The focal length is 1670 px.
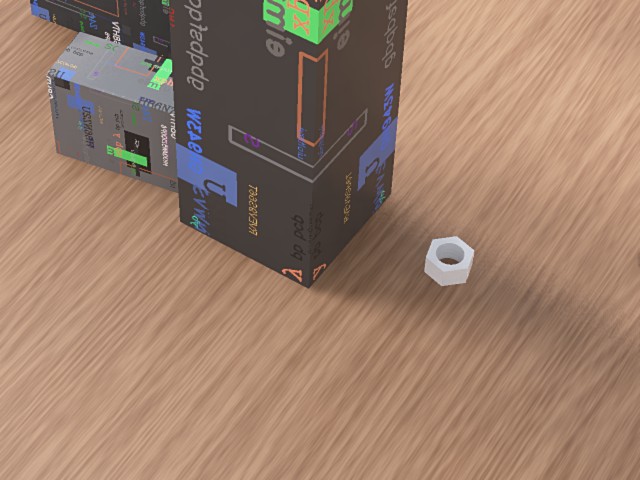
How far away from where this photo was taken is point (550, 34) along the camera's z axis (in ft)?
2.812

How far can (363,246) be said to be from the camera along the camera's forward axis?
29.82 inches

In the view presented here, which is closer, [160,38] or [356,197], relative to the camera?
[356,197]

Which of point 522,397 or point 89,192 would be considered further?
point 89,192

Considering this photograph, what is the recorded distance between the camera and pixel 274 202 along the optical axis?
0.712 m

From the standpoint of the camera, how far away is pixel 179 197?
751 millimetres

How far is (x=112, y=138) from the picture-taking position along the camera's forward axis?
0.766 meters

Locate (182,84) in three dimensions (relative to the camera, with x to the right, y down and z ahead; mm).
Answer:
(-57, -65, 695)

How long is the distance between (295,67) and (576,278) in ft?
0.594

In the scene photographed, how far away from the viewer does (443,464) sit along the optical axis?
2.232 ft

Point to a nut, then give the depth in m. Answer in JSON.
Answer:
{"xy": [449, 251], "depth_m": 0.751}

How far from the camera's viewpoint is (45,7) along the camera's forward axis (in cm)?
84.6

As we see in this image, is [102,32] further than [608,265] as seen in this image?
Yes

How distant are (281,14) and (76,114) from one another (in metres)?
0.166

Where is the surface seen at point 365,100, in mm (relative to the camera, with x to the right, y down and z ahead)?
(19, -58, 699)

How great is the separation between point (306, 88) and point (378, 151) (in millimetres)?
95

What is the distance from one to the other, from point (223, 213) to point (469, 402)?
5.41 inches

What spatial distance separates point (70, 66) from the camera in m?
0.754
